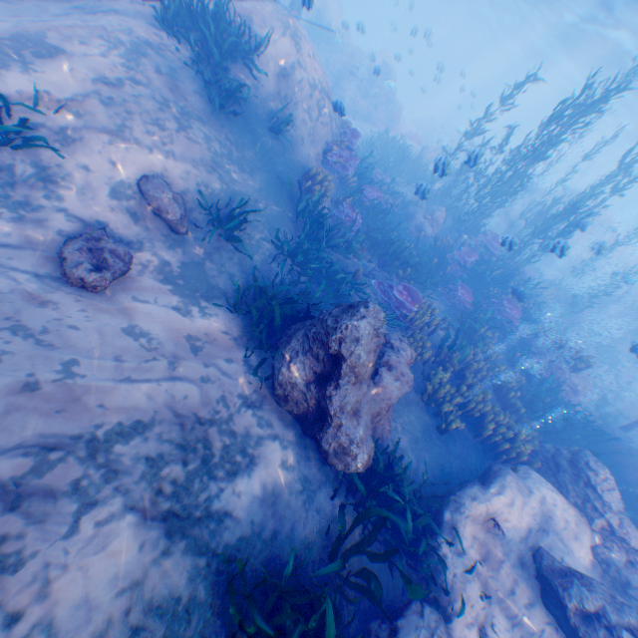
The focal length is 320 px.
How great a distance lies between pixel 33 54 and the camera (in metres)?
6.02

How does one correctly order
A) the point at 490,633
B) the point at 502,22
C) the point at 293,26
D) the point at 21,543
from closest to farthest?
the point at 21,543, the point at 490,633, the point at 293,26, the point at 502,22

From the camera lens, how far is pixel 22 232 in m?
4.99

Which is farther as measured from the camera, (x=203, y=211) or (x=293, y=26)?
(x=293, y=26)

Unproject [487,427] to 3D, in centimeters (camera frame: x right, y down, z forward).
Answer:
(433, 277, 817)

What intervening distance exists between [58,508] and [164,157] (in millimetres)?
6596

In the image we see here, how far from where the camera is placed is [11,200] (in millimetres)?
5164

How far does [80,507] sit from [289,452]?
283 centimetres

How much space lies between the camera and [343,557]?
4289 millimetres

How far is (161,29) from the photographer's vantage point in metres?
8.21

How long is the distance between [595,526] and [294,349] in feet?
26.3

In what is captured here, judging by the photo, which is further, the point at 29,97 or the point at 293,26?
the point at 293,26

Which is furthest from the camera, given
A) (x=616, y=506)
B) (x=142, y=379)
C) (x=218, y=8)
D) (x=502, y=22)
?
(x=502, y=22)

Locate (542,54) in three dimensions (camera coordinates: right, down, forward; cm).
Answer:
(2653, -3137, 3781)

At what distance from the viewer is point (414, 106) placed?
1919 inches

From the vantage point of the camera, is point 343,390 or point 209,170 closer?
point 343,390

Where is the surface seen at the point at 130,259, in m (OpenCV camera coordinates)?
(-3.21, -1.01, 5.43)

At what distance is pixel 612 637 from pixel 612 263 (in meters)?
29.5

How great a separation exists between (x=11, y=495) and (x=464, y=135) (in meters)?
19.3

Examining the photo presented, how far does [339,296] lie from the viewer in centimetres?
854

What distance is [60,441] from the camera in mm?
3086

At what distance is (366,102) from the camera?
24984 millimetres

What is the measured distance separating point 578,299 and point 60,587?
20209mm
